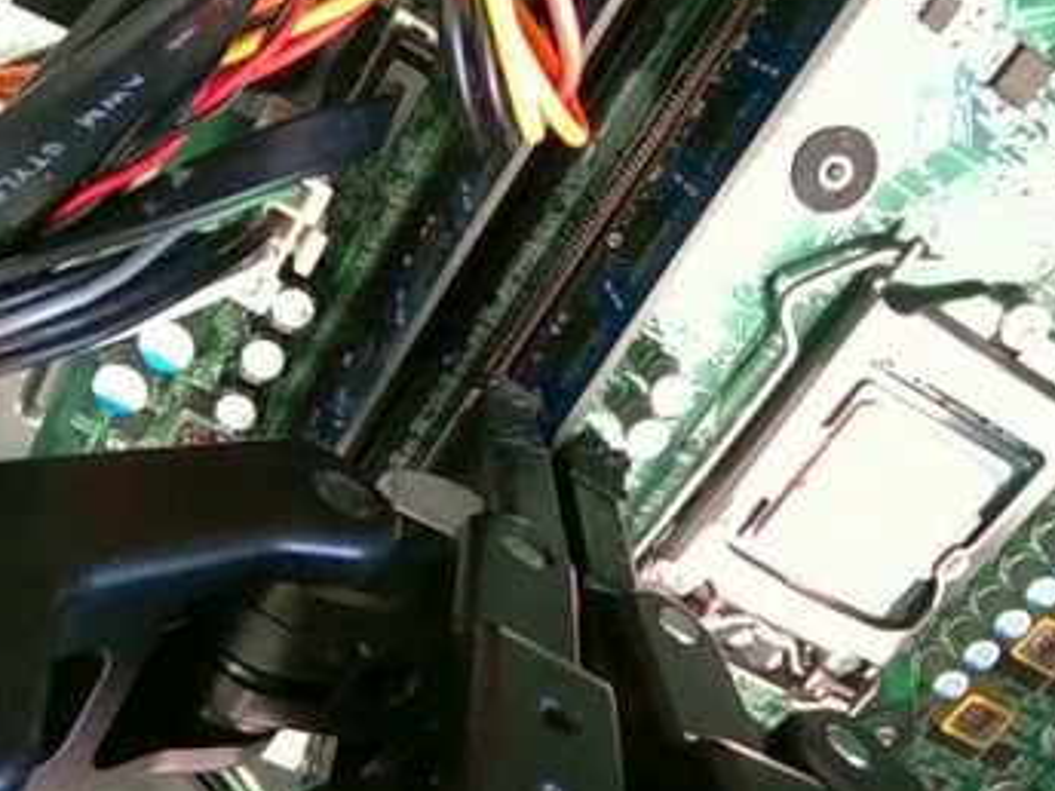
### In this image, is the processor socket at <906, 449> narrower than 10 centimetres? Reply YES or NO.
YES

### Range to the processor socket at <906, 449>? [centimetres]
approximately 18.4 centimetres

